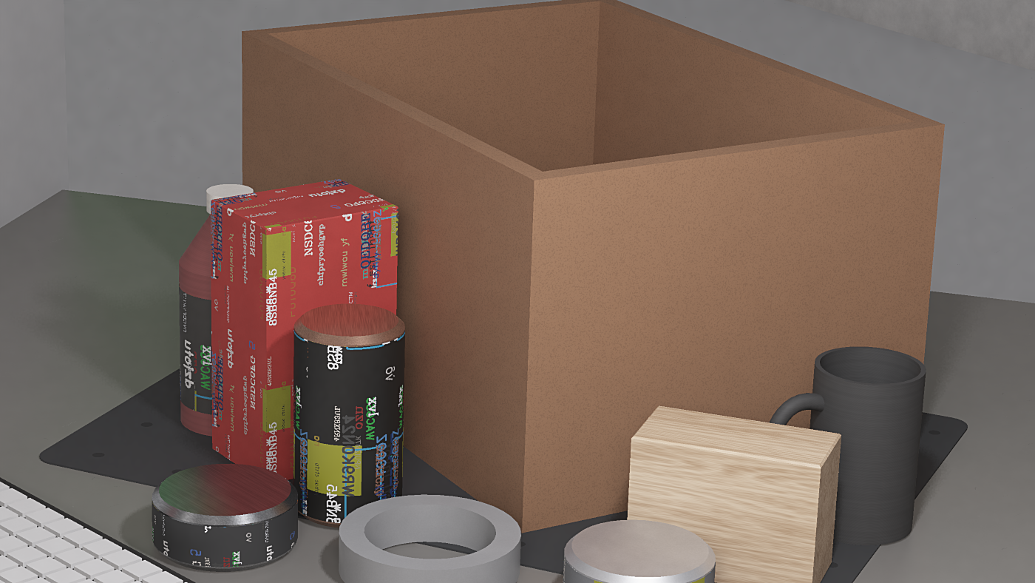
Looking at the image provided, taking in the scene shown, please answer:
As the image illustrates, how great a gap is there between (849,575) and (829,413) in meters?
0.097

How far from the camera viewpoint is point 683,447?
4.789ft

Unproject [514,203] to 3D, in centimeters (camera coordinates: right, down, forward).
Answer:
(-0.2, -5.1, 149.1)

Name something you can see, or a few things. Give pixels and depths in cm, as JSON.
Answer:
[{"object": "box", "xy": [273, 287], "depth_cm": 155.4}, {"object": "block", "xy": [740, 491], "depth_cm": 145.6}]

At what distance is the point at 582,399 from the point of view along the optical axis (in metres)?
1.532

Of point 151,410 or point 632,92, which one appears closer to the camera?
point 151,410

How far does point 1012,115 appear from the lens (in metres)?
5.138

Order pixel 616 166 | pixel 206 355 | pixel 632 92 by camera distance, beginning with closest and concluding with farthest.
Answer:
1. pixel 616 166
2. pixel 206 355
3. pixel 632 92

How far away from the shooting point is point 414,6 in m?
5.905

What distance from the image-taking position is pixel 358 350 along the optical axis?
1.497 metres

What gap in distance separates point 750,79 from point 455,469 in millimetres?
363

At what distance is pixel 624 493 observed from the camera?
1.569 metres

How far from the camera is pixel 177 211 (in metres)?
2.128

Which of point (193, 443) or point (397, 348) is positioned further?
point (193, 443)

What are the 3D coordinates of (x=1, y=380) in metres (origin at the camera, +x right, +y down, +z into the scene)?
(-0.352, 0.061, 1.752)

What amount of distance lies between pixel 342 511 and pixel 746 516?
0.244 meters

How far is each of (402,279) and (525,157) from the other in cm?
32.2

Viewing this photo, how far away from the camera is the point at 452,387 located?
1590 mm
